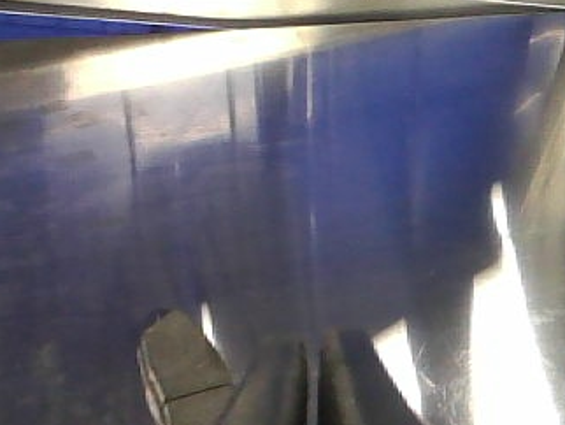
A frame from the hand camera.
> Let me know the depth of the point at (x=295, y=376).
4.0 in
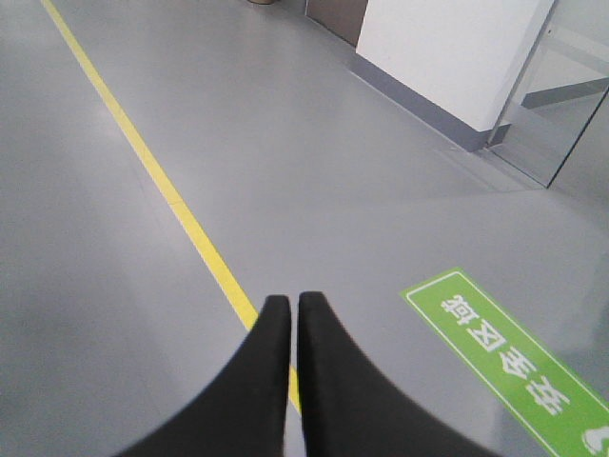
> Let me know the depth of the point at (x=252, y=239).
63.4 in
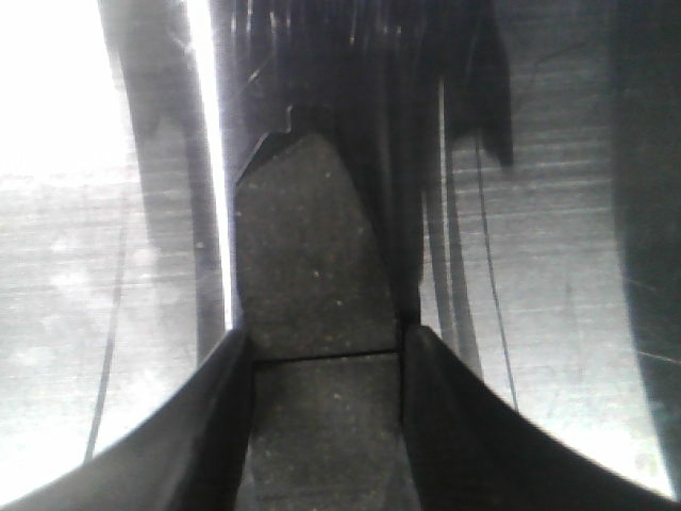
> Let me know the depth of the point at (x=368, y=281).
4.4 in
